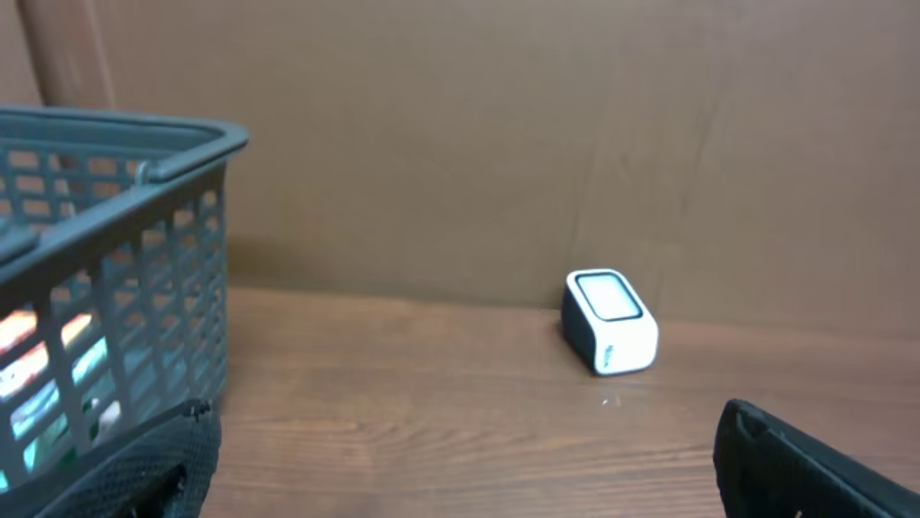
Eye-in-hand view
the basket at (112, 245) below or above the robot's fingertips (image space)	above
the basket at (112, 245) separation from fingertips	0.25 m
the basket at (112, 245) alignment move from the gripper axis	left: 0.19 m; down: 0.03 m
